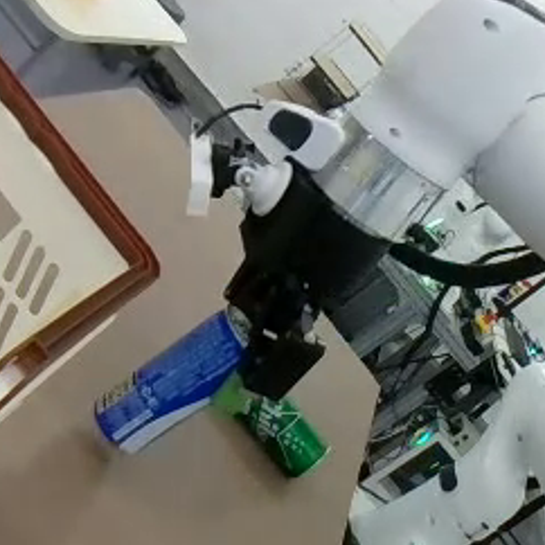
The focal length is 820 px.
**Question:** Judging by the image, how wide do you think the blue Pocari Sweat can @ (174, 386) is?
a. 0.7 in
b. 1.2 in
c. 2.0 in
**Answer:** c.

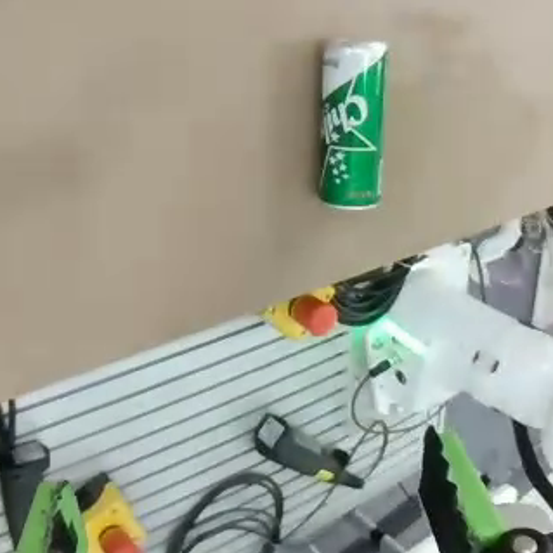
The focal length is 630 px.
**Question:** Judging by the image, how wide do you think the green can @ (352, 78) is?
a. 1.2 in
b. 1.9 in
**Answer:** b.

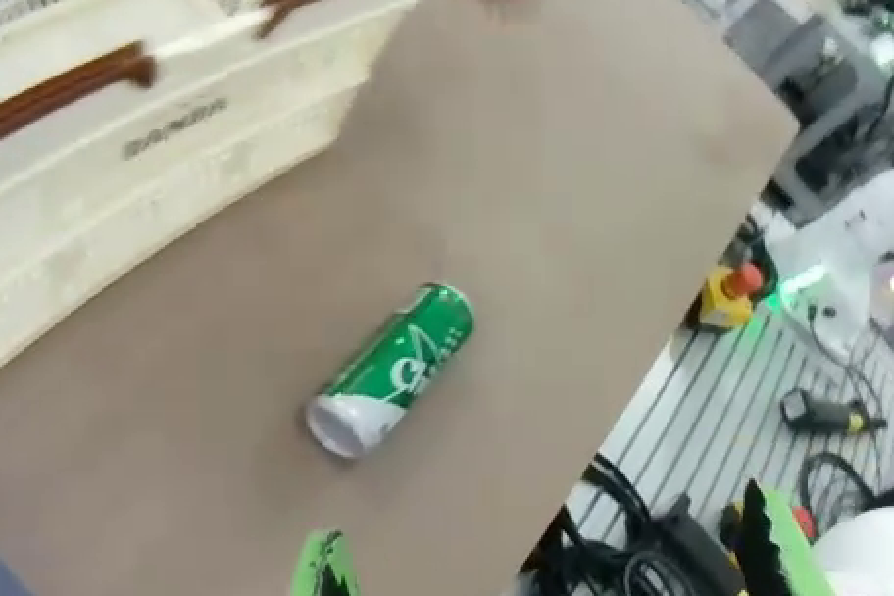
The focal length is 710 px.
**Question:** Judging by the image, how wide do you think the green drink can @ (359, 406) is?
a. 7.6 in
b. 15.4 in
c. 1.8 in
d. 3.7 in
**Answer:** c.

